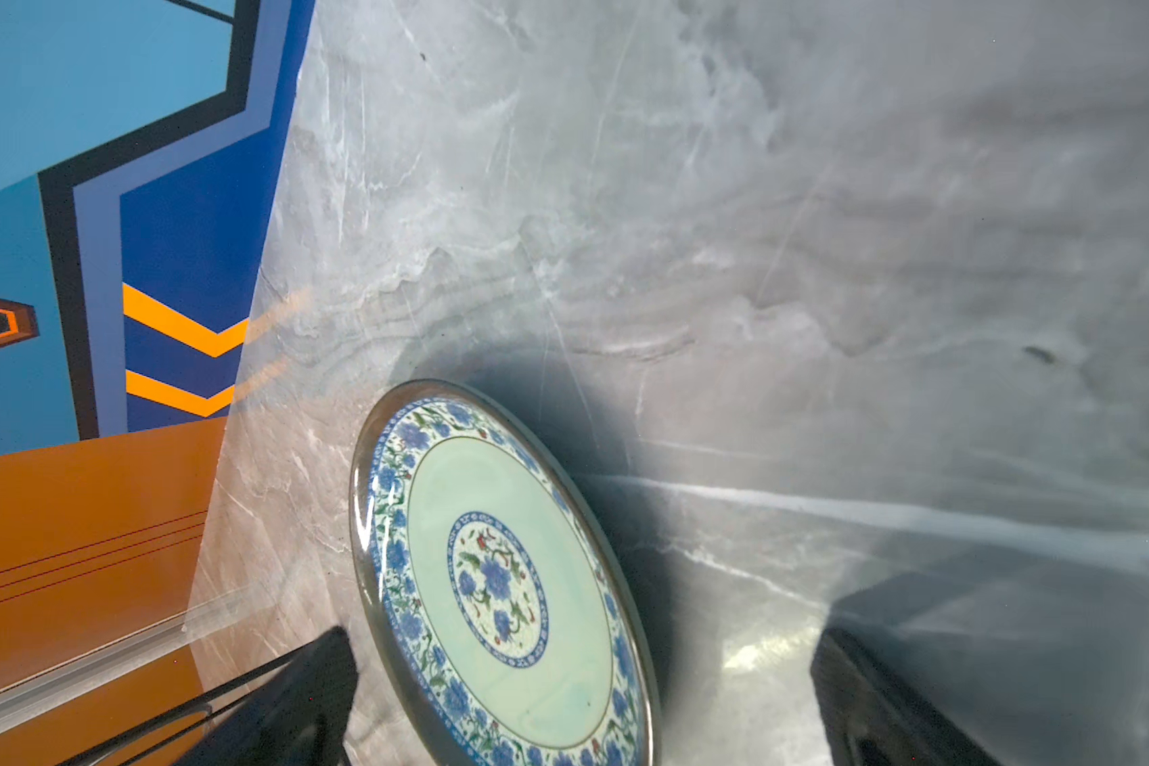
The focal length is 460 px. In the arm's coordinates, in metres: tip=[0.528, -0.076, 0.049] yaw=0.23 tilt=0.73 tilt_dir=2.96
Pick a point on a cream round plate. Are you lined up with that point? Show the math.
Cream round plate: pixel (495, 599)
Going straight down, the gripper lands at: (639, 602)
Error right in the image ≈ -0.066 m
Error up in the image ≈ -0.032 m
Image right, in the arm's axes = (cos(yaw), sin(yaw)) = (cos(0.23), sin(0.23)) = (0.974, 0.228)
Image up, in the arm's axes = (-sin(yaw), cos(yaw)) = (-0.228, 0.974)
Move = error right × image right + error up × image up = -0.066 × (0.974, 0.228) + (-0.032) × (-0.228, 0.974) = (-0.057, -0.046) m
New position = tip + move = (0.528, -0.076) + (-0.057, -0.046) = (0.471, -0.122) m
Distance to move = √((-0.057)² + (-0.046)²) = 0.073 m
Lined up (within 0.02 m)? 0.073 ≥ 0.02, so no
